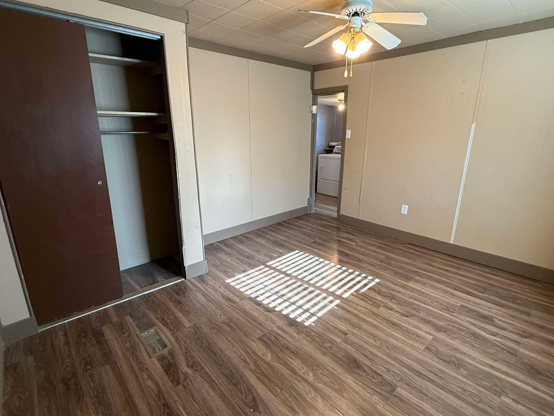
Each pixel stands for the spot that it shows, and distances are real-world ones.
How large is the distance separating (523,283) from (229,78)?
4.09 m

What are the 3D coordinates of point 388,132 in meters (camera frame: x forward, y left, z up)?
(3.72, -1.54, 1.04)

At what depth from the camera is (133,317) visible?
2.30 metres

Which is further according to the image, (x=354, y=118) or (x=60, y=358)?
(x=354, y=118)

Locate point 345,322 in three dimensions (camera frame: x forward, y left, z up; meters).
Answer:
(2.24, -0.56, -0.94)

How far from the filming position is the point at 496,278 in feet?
9.53

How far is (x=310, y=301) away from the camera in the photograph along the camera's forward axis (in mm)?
2516

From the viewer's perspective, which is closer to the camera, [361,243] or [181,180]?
[181,180]

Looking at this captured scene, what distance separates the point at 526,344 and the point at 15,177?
388 centimetres

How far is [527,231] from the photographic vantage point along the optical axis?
9.34 feet

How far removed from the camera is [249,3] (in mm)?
2216

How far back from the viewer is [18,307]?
2.01 metres

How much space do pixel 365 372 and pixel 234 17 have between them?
10.2 ft

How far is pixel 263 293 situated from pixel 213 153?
1956 mm

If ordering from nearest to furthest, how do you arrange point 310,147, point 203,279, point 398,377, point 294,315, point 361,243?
point 398,377, point 294,315, point 203,279, point 361,243, point 310,147

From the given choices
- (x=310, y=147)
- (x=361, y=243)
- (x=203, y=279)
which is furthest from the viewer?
(x=310, y=147)

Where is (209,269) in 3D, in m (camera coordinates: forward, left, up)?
(3.09, 0.77, -0.70)

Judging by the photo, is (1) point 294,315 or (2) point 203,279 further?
(2) point 203,279

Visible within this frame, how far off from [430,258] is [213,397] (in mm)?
2902

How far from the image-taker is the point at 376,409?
1.55m

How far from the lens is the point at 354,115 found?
405 centimetres

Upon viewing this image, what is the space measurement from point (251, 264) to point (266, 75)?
2.69 metres

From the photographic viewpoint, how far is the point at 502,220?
118 inches
